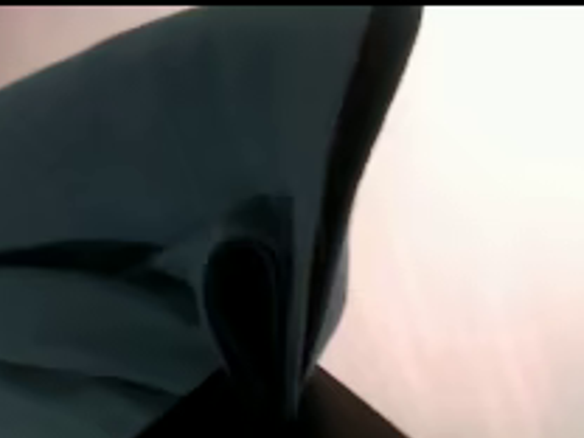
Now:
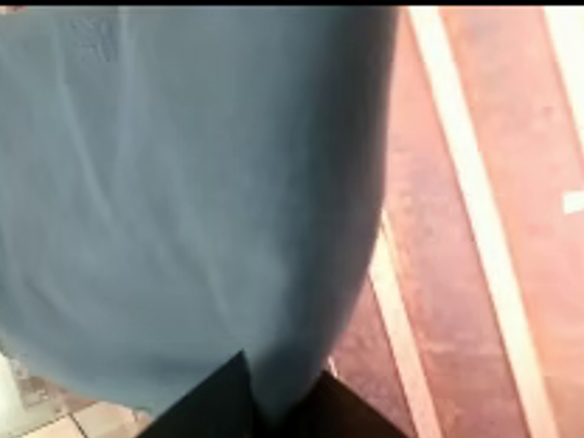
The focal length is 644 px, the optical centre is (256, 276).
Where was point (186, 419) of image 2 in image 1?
on the gripper
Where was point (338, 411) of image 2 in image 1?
on the gripper
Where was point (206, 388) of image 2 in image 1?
on the gripper
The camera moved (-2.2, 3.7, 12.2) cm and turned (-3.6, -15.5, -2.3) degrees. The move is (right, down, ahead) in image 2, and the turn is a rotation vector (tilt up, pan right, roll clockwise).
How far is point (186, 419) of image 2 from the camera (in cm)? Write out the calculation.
In image 1: it moves with the camera, so can't triangulate
Estimated depth ≈ 11.6 cm
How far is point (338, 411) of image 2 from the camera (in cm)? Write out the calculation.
In image 1: it moves with the camera, so can't triangulate
Estimated depth ≈ 12.0 cm
